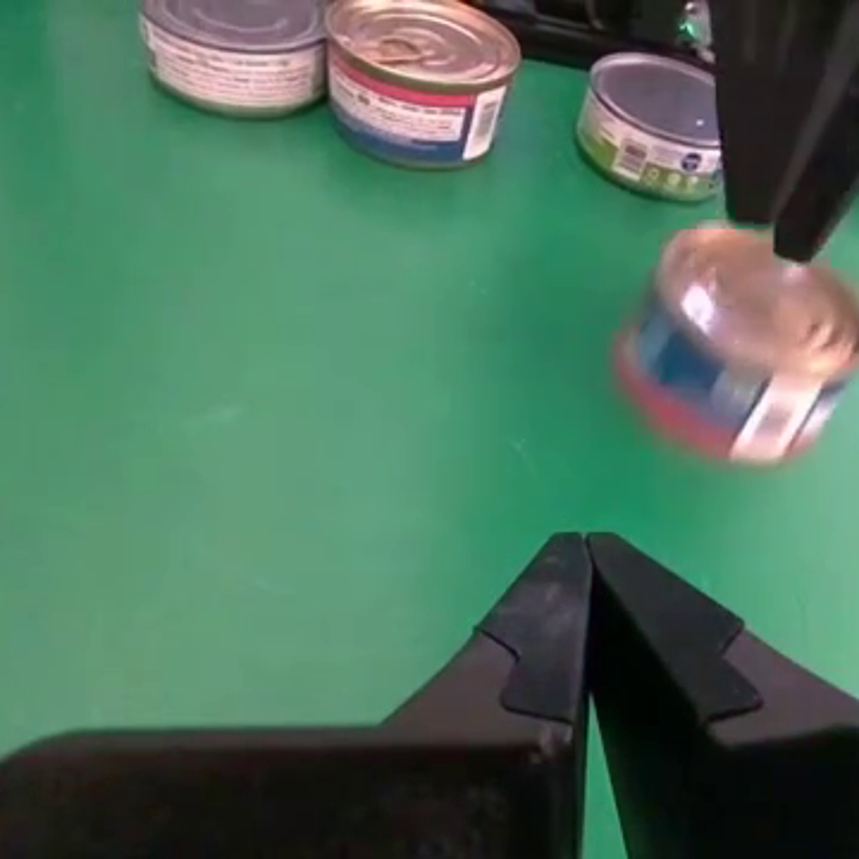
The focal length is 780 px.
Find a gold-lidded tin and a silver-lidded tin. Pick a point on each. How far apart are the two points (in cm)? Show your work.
Gold-lidded tin: at (423, 51), depth: about 34.0 cm
Silver-lidded tin: at (237, 48), depth: about 32.3 cm
Difference across the image: about 7.6 cm
Depth difference = 34.0 - 32.3 = 1.7 cm
Distance = sqrt(difference across the image^2 + depth difference^2) = sqrt(7.6^2 + 1.7^2) = 7.8 cm
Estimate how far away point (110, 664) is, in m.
0.182
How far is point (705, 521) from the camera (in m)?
0.251
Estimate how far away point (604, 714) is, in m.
0.091
